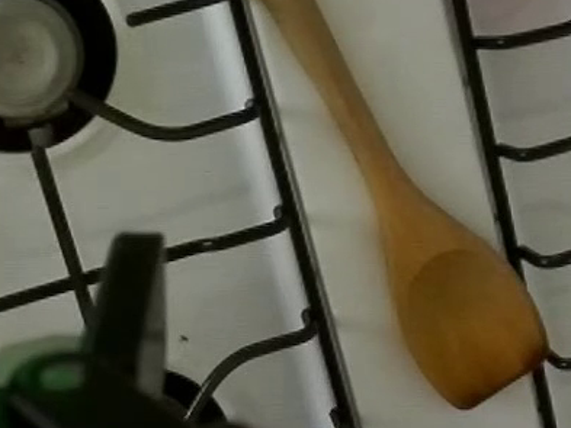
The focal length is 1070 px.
depth at the point at (31,6): 51 cm
the point at (278,177) distance to camera: 55 cm
the point at (504,119) distance to camera: 56 cm
the point at (288,235) depth from viewpoint: 56 cm
est. distance the point at (311,192) to the point at (278,177): 2 cm
